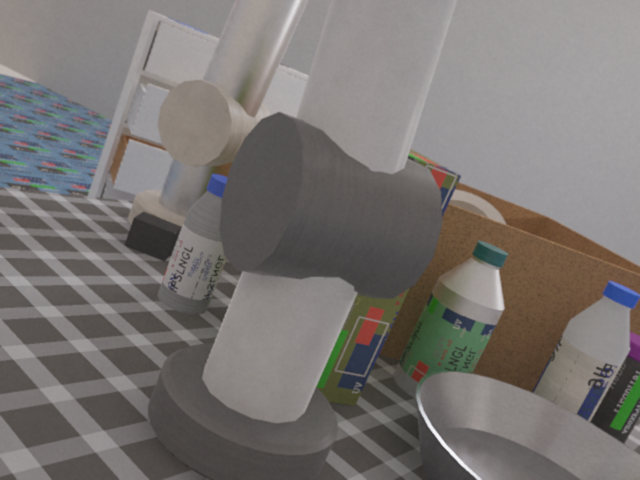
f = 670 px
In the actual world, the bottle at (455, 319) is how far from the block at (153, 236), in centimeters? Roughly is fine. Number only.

32

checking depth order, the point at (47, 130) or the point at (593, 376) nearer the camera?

point at (593, 376)

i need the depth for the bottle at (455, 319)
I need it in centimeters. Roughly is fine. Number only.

60

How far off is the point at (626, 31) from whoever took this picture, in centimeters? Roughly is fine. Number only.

352

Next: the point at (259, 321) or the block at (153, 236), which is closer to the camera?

point at (259, 321)

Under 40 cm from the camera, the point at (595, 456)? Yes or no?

no

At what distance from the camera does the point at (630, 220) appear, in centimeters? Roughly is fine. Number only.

358

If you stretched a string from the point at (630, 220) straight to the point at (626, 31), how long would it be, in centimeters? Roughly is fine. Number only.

100

